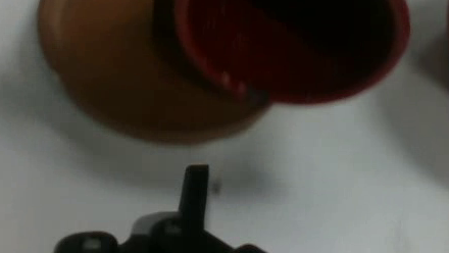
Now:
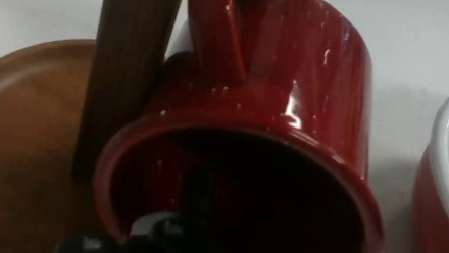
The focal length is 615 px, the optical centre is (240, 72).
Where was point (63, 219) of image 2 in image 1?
[152, 66]
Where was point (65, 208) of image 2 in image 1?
[152, 57]
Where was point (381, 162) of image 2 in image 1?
out of view
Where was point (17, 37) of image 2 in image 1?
out of view
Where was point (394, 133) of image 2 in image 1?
out of view
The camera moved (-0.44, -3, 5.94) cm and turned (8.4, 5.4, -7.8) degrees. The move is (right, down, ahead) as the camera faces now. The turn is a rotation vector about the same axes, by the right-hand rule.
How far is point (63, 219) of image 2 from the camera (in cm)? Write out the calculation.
In image 1: (152, 66)
Lens distortion: small
Corrected for the turn = (152, 66) rotated by (-8.4, -5.4, 7.8) degrees = (86, 141)
Disparity in y = 141 - 219 = -78 px
Pixels from centre = 141 - 72 = 69 px
Depth = (focal length × move down - pixels from centre × move ahead) / disparity = (615 × (-3) - 69 × 5.94) / (-78) = (-1845 - 409.86) / (-78) = -2254.86 / (-78) = 28.9 cm
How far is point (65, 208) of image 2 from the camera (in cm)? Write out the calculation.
In image 1: (152, 57)
Lens distortion: small
Corrected for the turn = (152, 57) rotated by (-8.4, -5.4, 7.8) degrees = (88, 132)
Disparity in y = 132 - 208 = -76 px
Pixels from centre = 132 - 72 = 60 px
Depth = (focal length × move down - pixels from centre × move ahead) / disparity = (615 × (-3) - 60 × 5.94) / (-76) = (-1845 - 356.4) / (-76) = -2201.4 / (-76) = 29.0 cm
